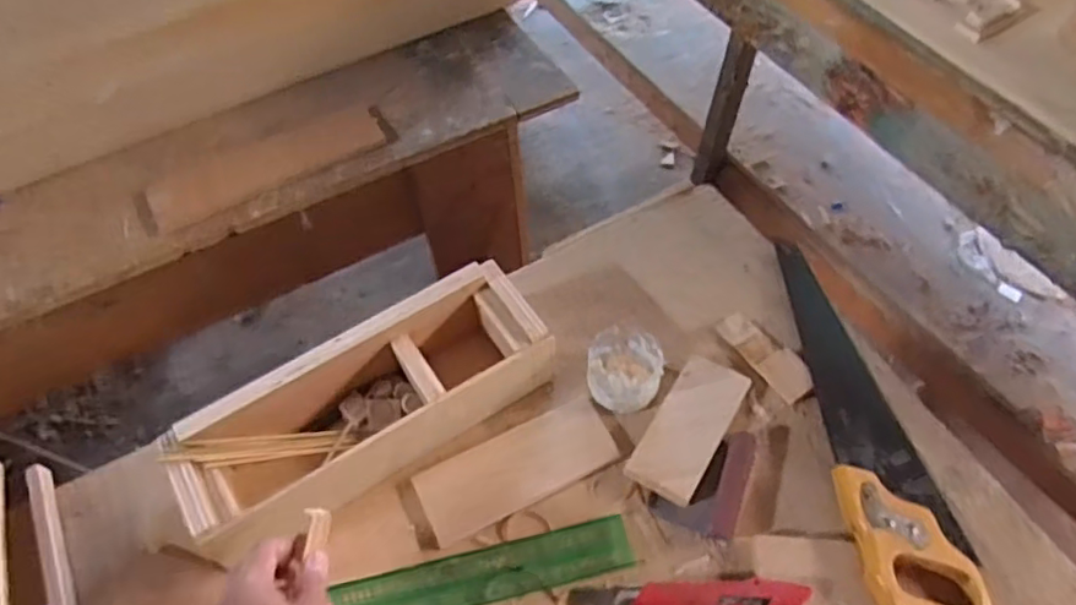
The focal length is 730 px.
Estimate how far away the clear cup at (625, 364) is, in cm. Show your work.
Edges: (625, 326), (625, 414)
Physical span ≈ 7.9 cm
Span in the image = 414 - 326 = 88 px
Distance from the camera = focal length · physical span / span in the image = 730 · 7.9 / 88 = 65.5 cm
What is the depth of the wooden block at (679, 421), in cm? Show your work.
Edges: (721, 365), (653, 491)
Physical span ≈ 12.5 cm
Span in the image = √((721 - 653)² + (491 - 365)²) = 143 px
Distance from the camera = focal length · physical span / span in the image = 730 · 12.5 / 143 = 63.8 cm
